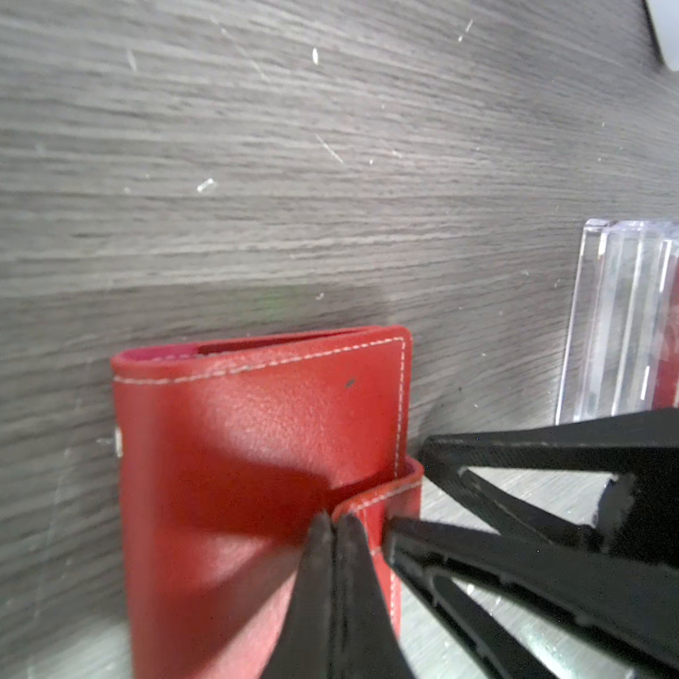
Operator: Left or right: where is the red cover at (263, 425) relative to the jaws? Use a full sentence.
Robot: Relative to the gripper, the red cover at (263, 425) is on the left.
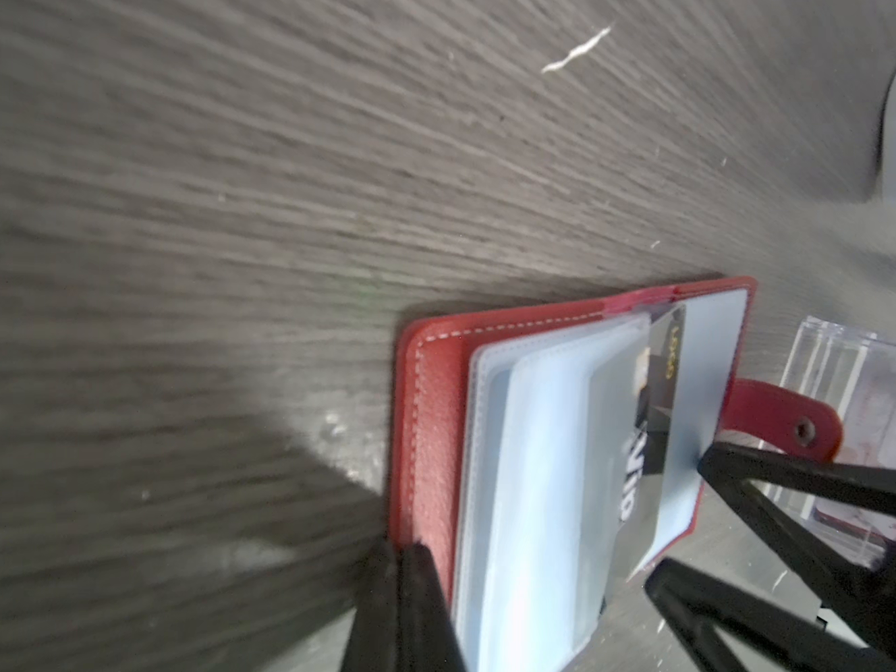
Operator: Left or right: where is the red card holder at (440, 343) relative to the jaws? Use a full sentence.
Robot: Relative to the gripper, the red card holder at (440, 343) is on the right.
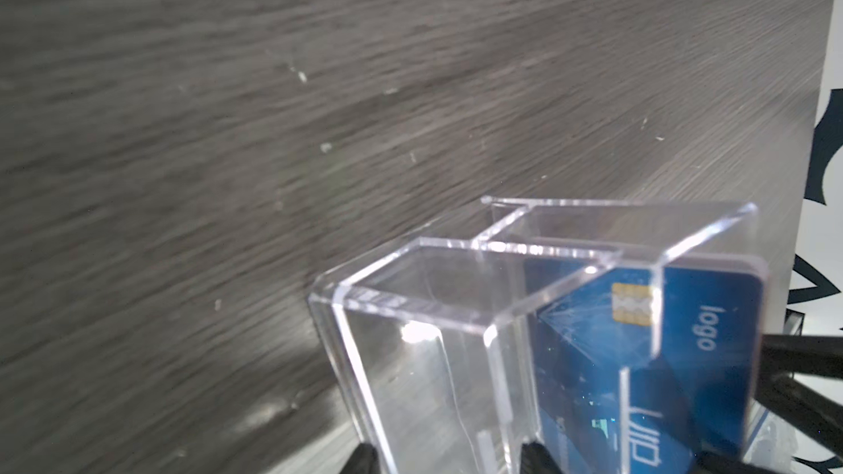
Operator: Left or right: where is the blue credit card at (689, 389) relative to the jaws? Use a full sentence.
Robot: Relative to the gripper, the blue credit card at (689, 389) is on the right.
